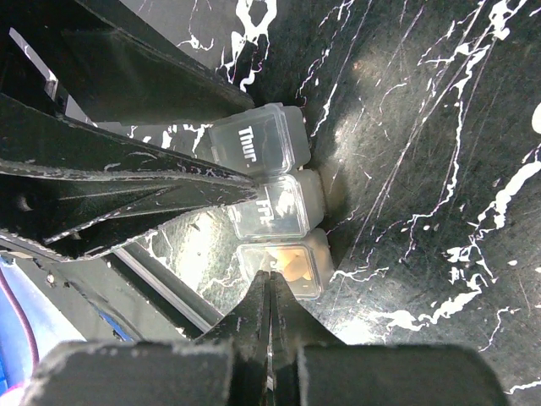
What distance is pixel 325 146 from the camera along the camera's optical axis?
146 millimetres

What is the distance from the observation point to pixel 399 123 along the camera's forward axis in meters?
0.127

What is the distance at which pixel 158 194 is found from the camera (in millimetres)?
122

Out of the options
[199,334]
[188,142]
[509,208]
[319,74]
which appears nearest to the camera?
[509,208]

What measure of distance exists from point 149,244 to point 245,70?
0.478ft

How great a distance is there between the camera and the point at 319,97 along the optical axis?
14.1 centimetres

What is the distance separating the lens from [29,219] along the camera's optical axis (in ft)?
0.344

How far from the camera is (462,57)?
0.363 feet

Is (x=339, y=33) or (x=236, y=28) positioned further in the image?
(x=236, y=28)

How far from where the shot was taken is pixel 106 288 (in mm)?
285

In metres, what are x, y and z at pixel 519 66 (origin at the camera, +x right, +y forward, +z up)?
(0.078, 0.104, 0.044)

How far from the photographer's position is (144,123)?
0.154 metres

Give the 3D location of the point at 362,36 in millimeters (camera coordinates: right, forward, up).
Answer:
(34, 125, 64)

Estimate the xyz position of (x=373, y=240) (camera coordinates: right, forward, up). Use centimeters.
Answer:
(4.4, 14.8, -1.5)

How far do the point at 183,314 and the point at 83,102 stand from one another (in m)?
0.173

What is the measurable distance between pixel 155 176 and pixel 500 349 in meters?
0.149

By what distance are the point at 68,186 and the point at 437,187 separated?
133 mm

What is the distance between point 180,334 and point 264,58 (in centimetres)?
20.3

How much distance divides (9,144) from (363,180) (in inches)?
4.71

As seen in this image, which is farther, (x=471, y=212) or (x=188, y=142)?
(x=188, y=142)

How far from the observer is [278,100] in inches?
5.97

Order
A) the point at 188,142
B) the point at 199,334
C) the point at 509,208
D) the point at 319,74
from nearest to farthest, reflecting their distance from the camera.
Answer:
the point at 509,208 < the point at 319,74 < the point at 188,142 < the point at 199,334

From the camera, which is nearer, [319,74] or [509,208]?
[509,208]
